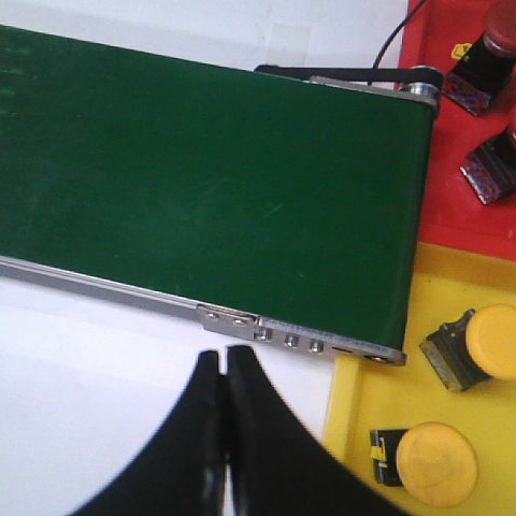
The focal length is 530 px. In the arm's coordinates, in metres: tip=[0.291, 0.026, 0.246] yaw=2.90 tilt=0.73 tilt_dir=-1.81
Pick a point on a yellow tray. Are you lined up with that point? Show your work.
Yellow tray: at (515, 421)
Spot straight below the gripper: (237, 427)
Offset right in the picture ≈ 0.169 m
Offset up in the picture ≈ 0.003 m
Picture right, in the arm's axes = (cos(yaw), sin(yaw)) = (cos(2.90), sin(2.90)) = (-0.971, 0.239)
Picture up, in the arm's axes = (-sin(yaw), cos(yaw)) = (-0.239, -0.971)
Move = offset right × picture right + offset up × picture up = 0.169 × (-0.971, 0.239) + 0.003 × (-0.239, -0.971) = (-0.165, 0.037) m
Goal = tip + move = (0.291, 0.026) + (-0.165, 0.037) = (0.126, 0.063) m
Distance to move = √((-0.165)² + 0.037²) = 0.169 m
Lined up (within 0.02 m)? 0.169 ≥ 0.02, so no
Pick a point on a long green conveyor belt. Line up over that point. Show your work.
Long green conveyor belt: at (173, 180)
Spot straight below the gripper: (237, 427)
Offset right in the picture ≈ -0.034 m
Offset up in the picture ≈ 0.137 m
Picture right, in the arm's axes = (cos(yaw), sin(yaw)) = (cos(2.90), sin(2.90)) = (-0.971, 0.239)
Picture up, in the arm's axes = (-sin(yaw), cos(yaw)) = (-0.239, -0.971)
Move = offset right × picture right + offset up × picture up = -0.034 × (-0.971, 0.239) + 0.137 × (-0.239, -0.971) = (0.000, -0.141) m
Goal = tip + move = (0.291, 0.026) + (0.000, -0.141) = (0.291, -0.115) m
Distance to move = √(0.000² + (-0.141)²) = 0.141 m
Lined up already (within 0.02 m)? 0.141 ≥ 0.02, so no
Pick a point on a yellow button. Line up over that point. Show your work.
Yellow button: at (505, 341)
Spot straight below the gripper: (237, 427)
Offset right in the picture ≈ 0.136 m
Offset up in the picture ≈ 0.038 m
Picture right, in the arm's axes = (cos(yaw), sin(yaw)) = (cos(2.90), sin(2.90)) = (-0.971, 0.239)
Picture up, in the arm's axes = (-sin(yaw), cos(yaw)) = (-0.239, -0.971)
Move = offset right × picture right + offset up × picture up = 0.136 × (-0.971, 0.239) + 0.038 × (-0.239, -0.971) = (-0.141, -0.004) m
Goal = tip + move = (0.291, 0.026) + (-0.141, -0.004) = (0.150, 0.022) m
Distance to move = √((-0.141)² + (-0.004)²) = 0.141 m
Lined up already (within 0.02 m)? 0.141 ≥ 0.02, so no
